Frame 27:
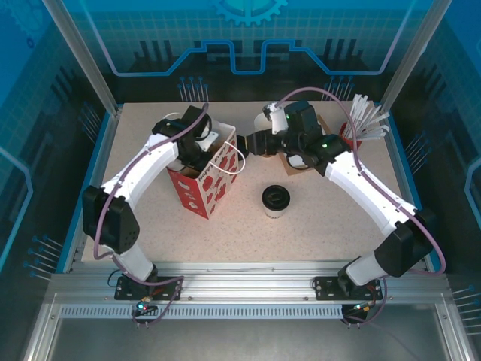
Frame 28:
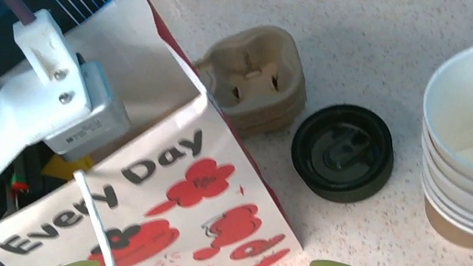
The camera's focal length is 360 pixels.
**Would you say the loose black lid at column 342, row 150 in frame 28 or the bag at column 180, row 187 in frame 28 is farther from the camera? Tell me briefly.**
Farther: the loose black lid

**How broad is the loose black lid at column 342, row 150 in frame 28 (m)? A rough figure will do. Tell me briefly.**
0.09 m

